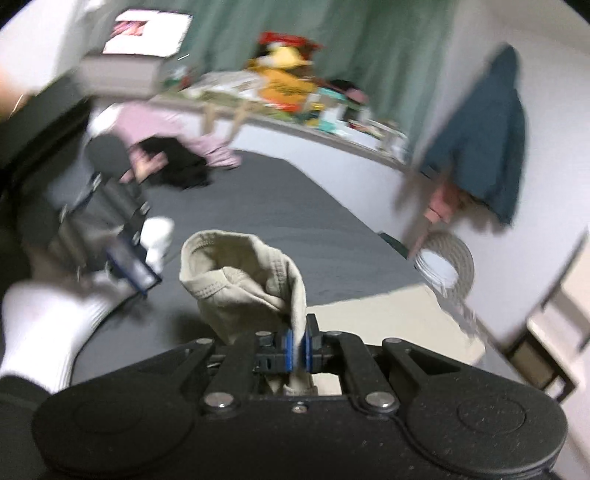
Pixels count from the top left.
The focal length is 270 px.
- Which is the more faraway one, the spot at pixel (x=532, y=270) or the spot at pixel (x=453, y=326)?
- the spot at pixel (x=532, y=270)
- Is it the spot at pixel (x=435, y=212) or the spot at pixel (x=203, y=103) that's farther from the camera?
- the spot at pixel (x=435, y=212)
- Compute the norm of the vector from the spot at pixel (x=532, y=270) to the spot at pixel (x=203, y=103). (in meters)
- 1.708 metres
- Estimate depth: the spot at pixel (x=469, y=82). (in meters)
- 1.114 metres
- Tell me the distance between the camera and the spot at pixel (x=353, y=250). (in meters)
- 0.534 metres
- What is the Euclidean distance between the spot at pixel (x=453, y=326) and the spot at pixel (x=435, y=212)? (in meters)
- 1.036 metres
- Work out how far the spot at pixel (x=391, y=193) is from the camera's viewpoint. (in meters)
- 1.465 metres
